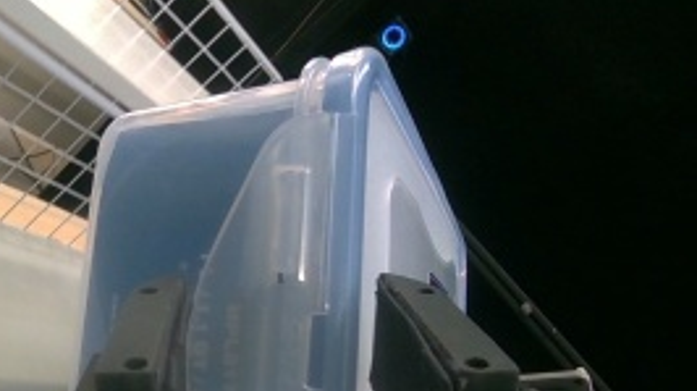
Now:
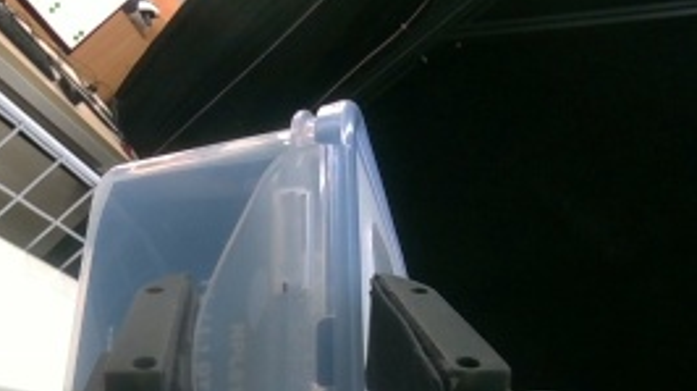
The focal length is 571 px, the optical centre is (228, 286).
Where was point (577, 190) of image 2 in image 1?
[625, 37]
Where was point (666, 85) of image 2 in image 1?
out of view
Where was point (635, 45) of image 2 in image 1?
out of view
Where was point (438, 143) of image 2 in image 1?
[480, 1]
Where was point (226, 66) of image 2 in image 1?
out of view
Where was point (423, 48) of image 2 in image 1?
out of view
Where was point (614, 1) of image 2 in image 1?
out of view
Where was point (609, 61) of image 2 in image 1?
out of view
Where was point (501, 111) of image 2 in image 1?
out of view
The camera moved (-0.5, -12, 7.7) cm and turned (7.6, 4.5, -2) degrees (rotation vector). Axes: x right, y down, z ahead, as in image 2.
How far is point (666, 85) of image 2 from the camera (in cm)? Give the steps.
Same point in image 1: out of view, so can't triangulate
Depth by eye ≈ 115.4 cm
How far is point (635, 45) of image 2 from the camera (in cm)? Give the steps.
Same point in image 1: out of view, so can't triangulate
Depth by eye ≈ 118.8 cm
